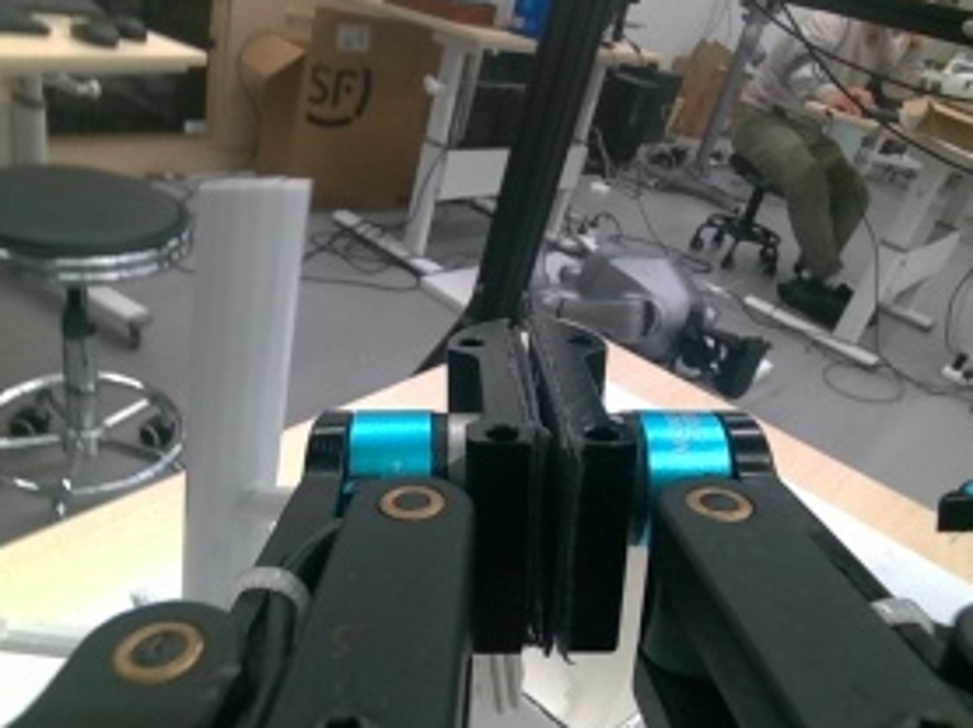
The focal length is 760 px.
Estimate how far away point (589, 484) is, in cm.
8.0
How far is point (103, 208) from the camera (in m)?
1.028
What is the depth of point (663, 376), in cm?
74.2
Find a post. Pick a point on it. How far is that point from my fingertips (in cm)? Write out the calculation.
Where the fingertips would meet: at (516, 432), depth ≈ 11.4 cm
Post: at (243, 365), depth ≈ 14.5 cm
Ahead = object depth - fingertip depth = 14.5 - 11.4 = 3.1 cm
Right of the fingertips ≈ -4.9 cm
Down from the fingertips ≈ -1.1 cm
Total distance = √(ahead² + right² + down²) = √(3.1² + (-4.9)² + (-1.1)²) = 5.9 cm
